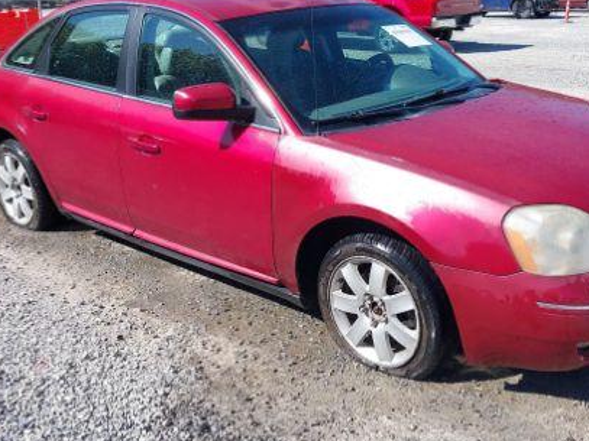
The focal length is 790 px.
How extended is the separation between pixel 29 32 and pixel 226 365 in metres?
2.81

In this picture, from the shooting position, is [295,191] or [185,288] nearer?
[295,191]

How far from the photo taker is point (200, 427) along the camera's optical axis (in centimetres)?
323

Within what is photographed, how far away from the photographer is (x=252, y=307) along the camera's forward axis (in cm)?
424

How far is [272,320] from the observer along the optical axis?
409 cm

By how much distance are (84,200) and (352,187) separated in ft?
6.90

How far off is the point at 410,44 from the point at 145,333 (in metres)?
2.11

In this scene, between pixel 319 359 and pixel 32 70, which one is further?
pixel 32 70

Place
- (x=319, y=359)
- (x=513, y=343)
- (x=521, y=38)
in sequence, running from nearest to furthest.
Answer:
(x=513, y=343)
(x=319, y=359)
(x=521, y=38)

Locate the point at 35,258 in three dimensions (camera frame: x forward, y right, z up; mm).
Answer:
(5001, -1590, -226)

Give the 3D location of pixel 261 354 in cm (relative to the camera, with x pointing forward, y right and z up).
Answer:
(376, -15, -63)

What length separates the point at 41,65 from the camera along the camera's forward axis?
16.2 feet

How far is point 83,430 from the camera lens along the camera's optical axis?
3.25 metres

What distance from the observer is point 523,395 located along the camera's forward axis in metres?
3.32

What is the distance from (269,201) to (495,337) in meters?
1.18

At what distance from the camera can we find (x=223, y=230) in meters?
3.89

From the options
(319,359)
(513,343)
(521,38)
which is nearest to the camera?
(513,343)

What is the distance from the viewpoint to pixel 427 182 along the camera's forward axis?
10.1 ft

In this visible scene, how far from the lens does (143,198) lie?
4.26 metres

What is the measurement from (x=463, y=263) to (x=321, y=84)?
1271 millimetres

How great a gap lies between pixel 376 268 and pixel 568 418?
0.97 m

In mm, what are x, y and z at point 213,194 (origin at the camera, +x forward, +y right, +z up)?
(3839, -390, 128)
